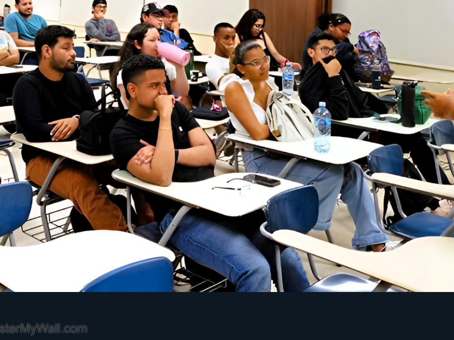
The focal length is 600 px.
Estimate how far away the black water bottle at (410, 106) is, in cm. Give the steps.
Endpoints: (409, 82), (406, 126)
True span ~ 31.2 cm
Span in pixels = sqrt((409 - 406)**2 + (126 - 82)**2) = 44 px
Depth = focal length * true span / span in pixels = 600 * 31.2 / 44 = 425.5 cm
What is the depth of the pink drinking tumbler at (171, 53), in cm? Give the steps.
Endpoints: (157, 46), (189, 60)
True span ~ 26.8 cm
Span in pixels = sqrt((189 - 157)**2 + (60 - 46)**2) = 35 px
Depth = focal length * true span / span in pixels = 600 * 26.8 / 35 = 459.4 cm
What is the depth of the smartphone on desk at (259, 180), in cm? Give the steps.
Endpoints: (244, 175), (279, 184)
True span ~ 16.9 cm
Span in pixels = sqrt((279 - 244)**2 + (184 - 175)**2) = 36 px
Depth = focal length * true span / span in pixels = 600 * 16.9 / 36 = 281.7 cm
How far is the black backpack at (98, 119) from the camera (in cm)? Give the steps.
Endpoints: (115, 88), (90, 154)
True span ~ 36.2 cm
Span in pixels = sqrt((115 - 90)**2 + (154 - 88)**2) = 71 px
Depth = focal length * true span / span in pixels = 600 * 36.2 / 71 = 305.9 cm
